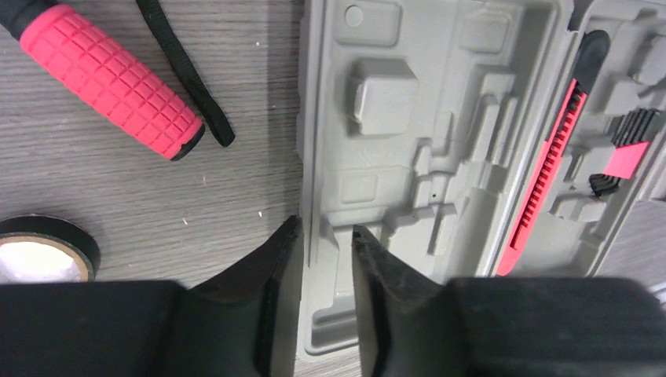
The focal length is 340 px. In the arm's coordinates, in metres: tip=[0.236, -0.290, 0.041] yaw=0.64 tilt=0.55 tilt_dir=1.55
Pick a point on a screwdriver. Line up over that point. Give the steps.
Screwdriver: pixel (67, 45)
Where the gripper would land: (320, 223)
Offset right in the image: about -0.077 m
Offset up in the image: about 0.076 m
Image right, in the arm's axes = (cos(yaw), sin(yaw)) = (cos(0.64), sin(0.64)) = (0.802, 0.597)
Image up, in the arm's axes = (-sin(yaw), cos(yaw)) = (-0.597, 0.802)
Move = offset right * image right + offset up * image up = -0.077 * (0.802, 0.597) + 0.076 * (-0.597, 0.802) = (-0.107, 0.015) m
Goal = tip + move = (0.236, -0.290) + (-0.107, 0.015) = (0.129, -0.275) m
Distance to move = sqrt((-0.107)^2 + 0.015^2) = 0.108 m
Lined up already (within 0.02 m)? 0.108 >= 0.02, so no
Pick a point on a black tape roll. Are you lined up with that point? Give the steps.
Black tape roll: pixel (47, 231)
Where the gripper would land: (320, 223)
Offset right in the image: about -0.106 m
Offset up in the image: about 0.009 m (measured parallel to the ground, though from here the point appears below the landing spot)
Image right, in the arm's axes = (cos(yaw), sin(yaw)) = (cos(0.64), sin(0.64)) = (0.802, 0.597)
Image up, in the arm's axes = (-sin(yaw), cos(yaw)) = (-0.597, 0.802)
Move = offset right * image right + offset up * image up = -0.106 * (0.802, 0.597) + 0.009 * (-0.597, 0.802) = (-0.090, -0.056) m
Goal = tip + move = (0.236, -0.290) + (-0.090, -0.056) = (0.146, -0.346) m
Distance to move = sqrt((-0.090)^2 + (-0.056)^2) = 0.106 m
Lined up (within 0.02 m)? 0.106 >= 0.02, so no
